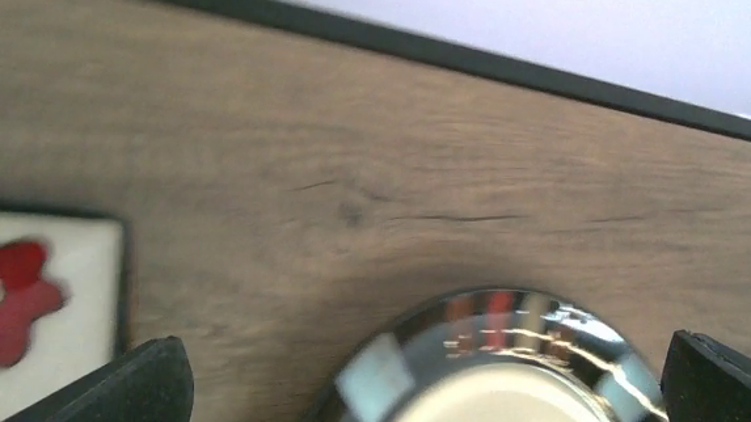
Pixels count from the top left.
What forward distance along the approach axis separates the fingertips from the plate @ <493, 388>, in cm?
9.3

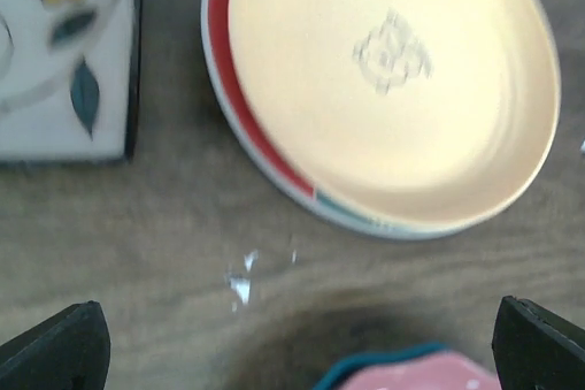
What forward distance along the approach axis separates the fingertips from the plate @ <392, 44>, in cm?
19.7

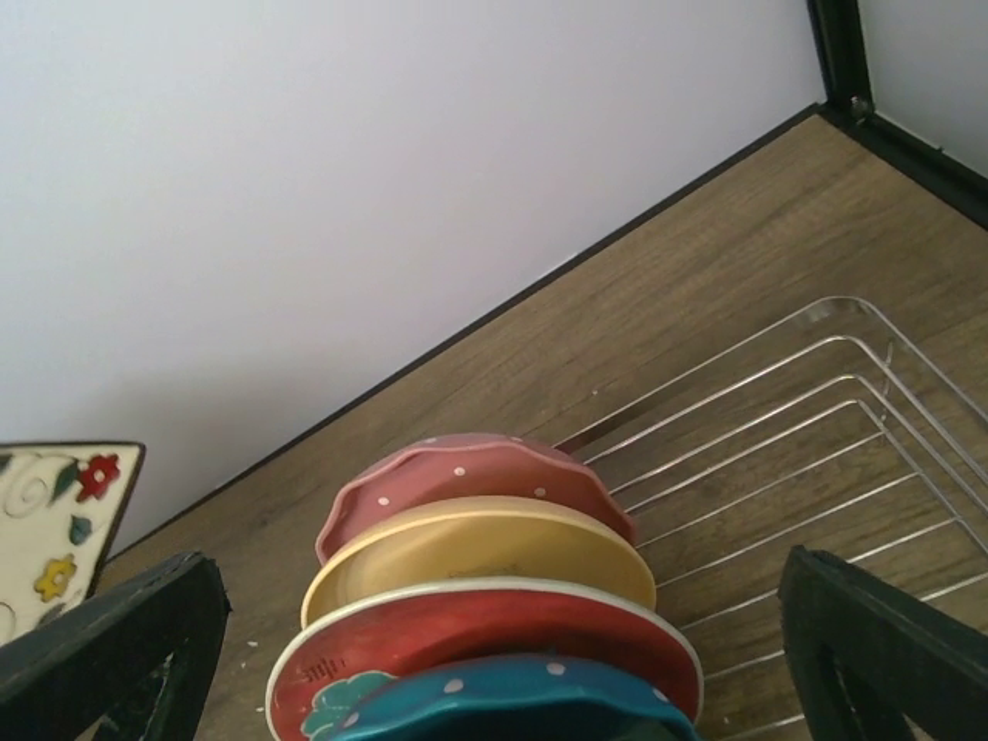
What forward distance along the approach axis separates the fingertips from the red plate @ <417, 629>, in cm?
13.1

